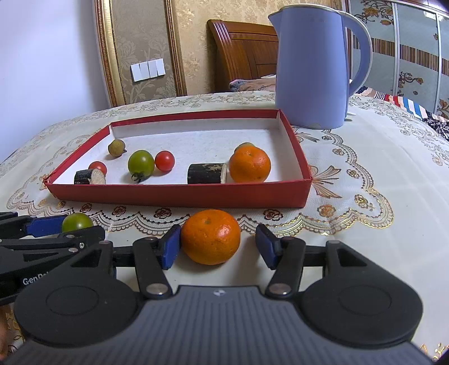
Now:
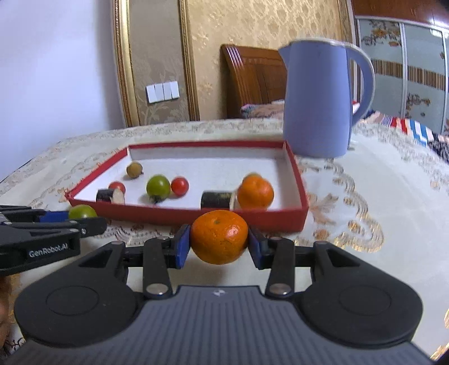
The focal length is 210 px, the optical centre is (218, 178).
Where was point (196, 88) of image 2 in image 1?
[183, 65]
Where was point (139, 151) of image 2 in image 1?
[121, 128]
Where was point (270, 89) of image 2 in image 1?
[259, 65]
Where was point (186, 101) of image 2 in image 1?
[172, 78]
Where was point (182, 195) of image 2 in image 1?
[167, 171]
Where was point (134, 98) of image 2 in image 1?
[118, 78]
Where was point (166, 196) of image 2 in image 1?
[150, 174]
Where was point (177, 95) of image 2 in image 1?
[163, 73]
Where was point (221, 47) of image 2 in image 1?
[208, 23]
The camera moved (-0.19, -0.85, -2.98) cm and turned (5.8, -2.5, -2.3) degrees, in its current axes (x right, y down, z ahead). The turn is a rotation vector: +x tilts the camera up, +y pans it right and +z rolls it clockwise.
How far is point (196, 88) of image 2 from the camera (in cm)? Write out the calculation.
Match in image 1: (183, 65)
Lens distortion: too large to triangulate
Estimated depth ≈ 109.2 cm
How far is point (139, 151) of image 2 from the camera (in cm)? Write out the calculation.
Match in image 1: (121, 128)
Lens distortion: too large to triangulate
Estimated depth ≈ 40.8 cm
